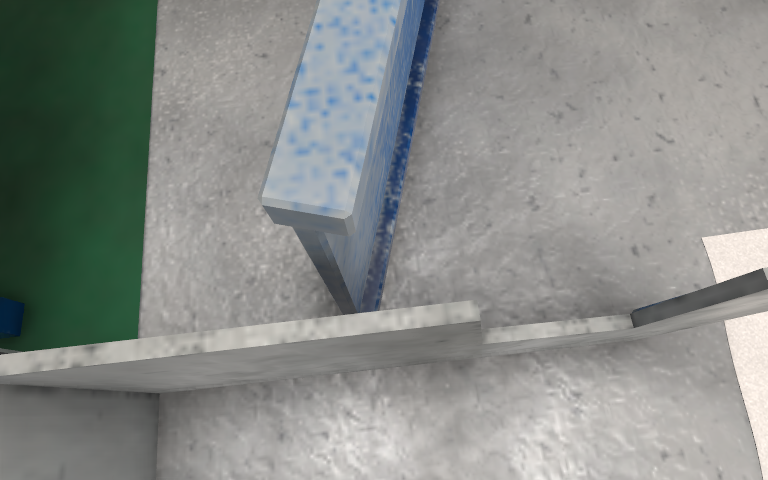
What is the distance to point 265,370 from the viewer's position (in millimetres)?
270

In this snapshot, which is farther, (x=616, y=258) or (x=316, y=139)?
(x=616, y=258)

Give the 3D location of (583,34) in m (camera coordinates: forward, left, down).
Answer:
(0.437, -0.180, -0.185)

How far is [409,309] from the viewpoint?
184 millimetres

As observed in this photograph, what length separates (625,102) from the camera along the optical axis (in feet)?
1.355

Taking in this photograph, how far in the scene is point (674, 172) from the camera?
15.37 inches

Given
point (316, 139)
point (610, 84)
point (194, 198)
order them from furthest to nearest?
1. point (610, 84)
2. point (194, 198)
3. point (316, 139)

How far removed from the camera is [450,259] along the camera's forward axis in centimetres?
37.1

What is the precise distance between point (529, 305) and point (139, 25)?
1531mm

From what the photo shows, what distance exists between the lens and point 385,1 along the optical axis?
0.172 meters

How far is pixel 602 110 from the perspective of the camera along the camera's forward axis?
16.18 inches

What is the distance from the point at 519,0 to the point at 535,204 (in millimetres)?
206

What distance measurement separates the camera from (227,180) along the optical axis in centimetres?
39.8

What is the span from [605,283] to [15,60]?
1.716 m

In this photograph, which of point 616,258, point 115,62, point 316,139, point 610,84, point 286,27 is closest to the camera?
point 316,139

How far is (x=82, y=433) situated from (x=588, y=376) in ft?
1.031

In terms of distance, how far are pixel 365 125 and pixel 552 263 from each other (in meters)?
0.257

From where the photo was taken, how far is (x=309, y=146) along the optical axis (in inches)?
6.05

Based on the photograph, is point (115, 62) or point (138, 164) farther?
point (115, 62)

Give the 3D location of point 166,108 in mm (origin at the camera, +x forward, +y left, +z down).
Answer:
(422, 189, -115)

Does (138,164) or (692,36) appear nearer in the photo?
(692,36)

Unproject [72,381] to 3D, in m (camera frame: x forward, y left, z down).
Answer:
(0.224, 0.144, 0.065)

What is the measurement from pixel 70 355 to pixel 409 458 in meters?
0.222
